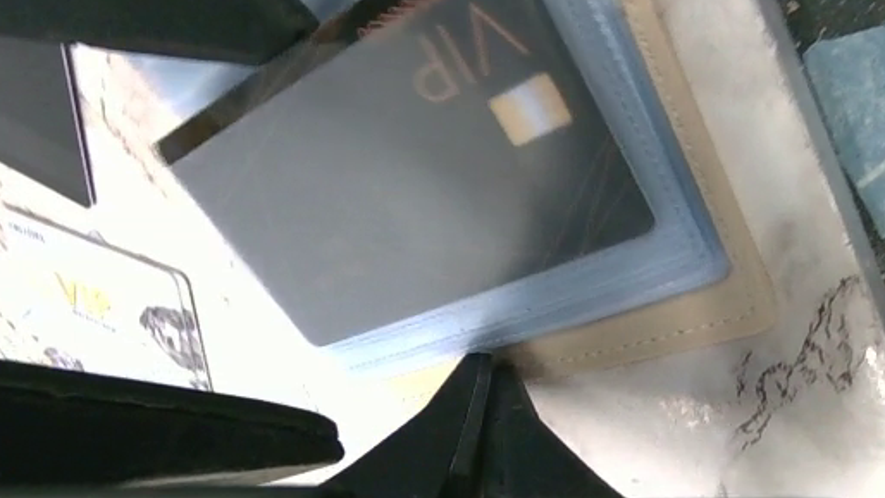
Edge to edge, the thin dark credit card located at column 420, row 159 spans 6 cm.
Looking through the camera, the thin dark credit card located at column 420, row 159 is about 12 cm away.
